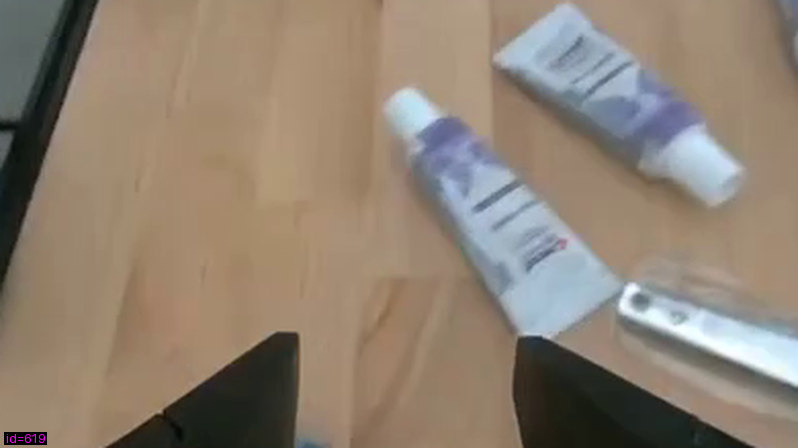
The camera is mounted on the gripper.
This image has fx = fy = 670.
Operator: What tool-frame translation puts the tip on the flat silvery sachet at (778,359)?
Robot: 10.7 cm right, then 3.8 cm down, then 6.6 cm forward
